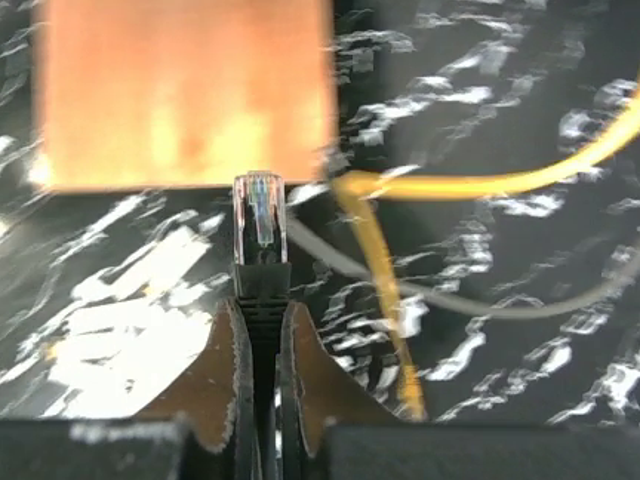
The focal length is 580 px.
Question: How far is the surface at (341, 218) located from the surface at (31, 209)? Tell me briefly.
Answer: approx 24.1 cm

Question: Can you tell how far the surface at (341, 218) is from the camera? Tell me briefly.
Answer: 46.6 cm or so.

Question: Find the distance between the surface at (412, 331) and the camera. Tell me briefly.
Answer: The camera is 46.7 cm from the surface at (412, 331).

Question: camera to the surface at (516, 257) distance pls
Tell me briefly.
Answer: The surface at (516, 257) sits about 48.6 cm away.

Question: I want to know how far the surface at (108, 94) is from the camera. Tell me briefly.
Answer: That's 43.4 cm.

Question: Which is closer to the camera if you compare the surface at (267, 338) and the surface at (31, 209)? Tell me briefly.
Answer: The surface at (267, 338) is in front.

